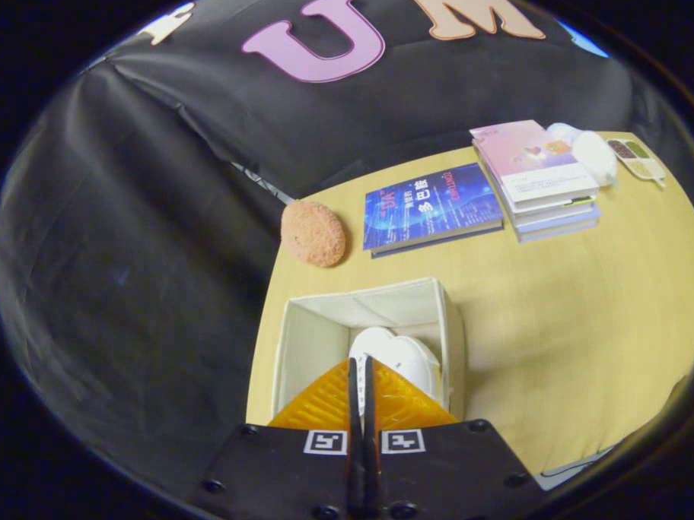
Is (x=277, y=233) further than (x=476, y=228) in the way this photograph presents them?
Yes

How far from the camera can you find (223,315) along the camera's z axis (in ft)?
2.071

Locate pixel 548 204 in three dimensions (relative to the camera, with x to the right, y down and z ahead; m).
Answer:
(0.303, -0.101, 0.280)

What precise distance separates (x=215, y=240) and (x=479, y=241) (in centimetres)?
66.9

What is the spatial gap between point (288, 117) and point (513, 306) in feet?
2.446

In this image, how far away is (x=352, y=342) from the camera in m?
0.383

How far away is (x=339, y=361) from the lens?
0.351 m

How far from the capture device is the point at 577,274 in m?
0.260

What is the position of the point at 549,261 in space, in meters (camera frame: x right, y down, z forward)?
(0.320, -0.002, 0.301)

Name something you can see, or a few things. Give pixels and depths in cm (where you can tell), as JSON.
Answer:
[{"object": "open white storage box", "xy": [326, 321], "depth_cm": 35.3}, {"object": "small palette-like tray", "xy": [636, 159]}, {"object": "blue book", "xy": [431, 207], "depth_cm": 43.7}, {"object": "white shoe", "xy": [402, 356]}]

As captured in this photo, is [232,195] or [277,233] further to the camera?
[277,233]

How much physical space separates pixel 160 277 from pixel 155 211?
0.667 feet

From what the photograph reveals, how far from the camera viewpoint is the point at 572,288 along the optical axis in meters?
0.258

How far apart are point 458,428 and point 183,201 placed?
2.544ft

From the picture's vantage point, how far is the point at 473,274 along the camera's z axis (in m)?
0.371

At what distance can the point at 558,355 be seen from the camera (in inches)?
9.03

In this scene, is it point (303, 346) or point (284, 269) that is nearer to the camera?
point (303, 346)

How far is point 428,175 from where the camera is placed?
1.617ft
